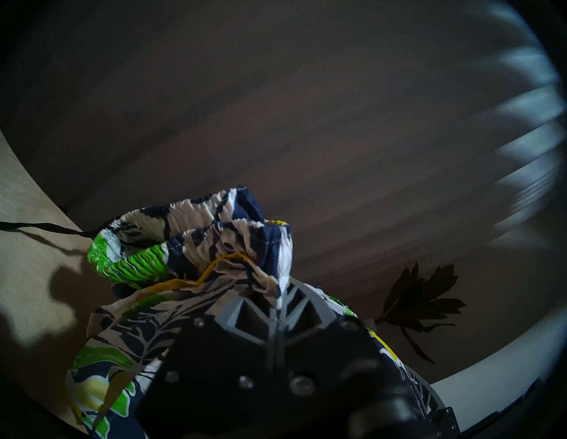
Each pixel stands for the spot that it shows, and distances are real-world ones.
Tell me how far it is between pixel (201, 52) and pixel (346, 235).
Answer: 87.5 cm
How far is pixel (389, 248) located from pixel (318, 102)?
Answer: 82.4 cm
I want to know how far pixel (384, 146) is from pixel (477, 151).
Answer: 47.4 cm
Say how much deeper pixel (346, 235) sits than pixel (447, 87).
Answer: 37.5 cm
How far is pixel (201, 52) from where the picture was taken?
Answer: 51.9 cm
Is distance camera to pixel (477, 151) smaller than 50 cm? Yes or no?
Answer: No
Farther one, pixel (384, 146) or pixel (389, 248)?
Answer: Pixel (389, 248)
